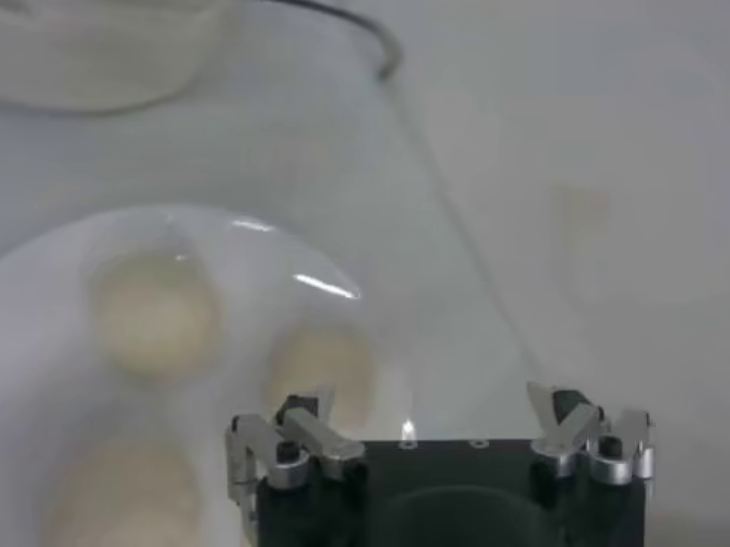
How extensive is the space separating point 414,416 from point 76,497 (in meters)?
0.256

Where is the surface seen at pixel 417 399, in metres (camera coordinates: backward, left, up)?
(-0.451, -0.049, -0.117)

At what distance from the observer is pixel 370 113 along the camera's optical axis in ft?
1.953

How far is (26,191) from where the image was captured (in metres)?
0.353

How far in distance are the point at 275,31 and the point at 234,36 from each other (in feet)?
0.191

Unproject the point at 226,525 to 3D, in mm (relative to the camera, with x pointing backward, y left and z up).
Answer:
(-324, 89, -164)

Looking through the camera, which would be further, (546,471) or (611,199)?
(611,199)

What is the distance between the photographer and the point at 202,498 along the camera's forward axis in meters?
0.324

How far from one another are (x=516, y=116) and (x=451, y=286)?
0.622 ft

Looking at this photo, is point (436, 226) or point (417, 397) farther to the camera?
point (436, 226)

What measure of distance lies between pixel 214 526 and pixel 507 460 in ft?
0.796

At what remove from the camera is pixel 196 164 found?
0.435 m

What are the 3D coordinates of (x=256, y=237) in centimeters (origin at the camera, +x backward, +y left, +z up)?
(-41.2, 8.8, 3.0)

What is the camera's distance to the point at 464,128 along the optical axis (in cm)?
52.3

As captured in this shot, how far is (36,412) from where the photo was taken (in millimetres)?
295

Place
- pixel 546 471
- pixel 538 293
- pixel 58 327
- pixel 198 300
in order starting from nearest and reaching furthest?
pixel 546 471 → pixel 58 327 → pixel 198 300 → pixel 538 293

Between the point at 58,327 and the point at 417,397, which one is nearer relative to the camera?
the point at 58,327

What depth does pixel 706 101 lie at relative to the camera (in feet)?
1.220

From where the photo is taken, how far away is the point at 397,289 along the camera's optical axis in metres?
0.498

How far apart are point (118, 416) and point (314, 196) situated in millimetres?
260

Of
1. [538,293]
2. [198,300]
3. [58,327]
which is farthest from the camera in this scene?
[538,293]

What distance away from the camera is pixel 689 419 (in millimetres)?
447

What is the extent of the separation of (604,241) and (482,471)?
1.241 ft
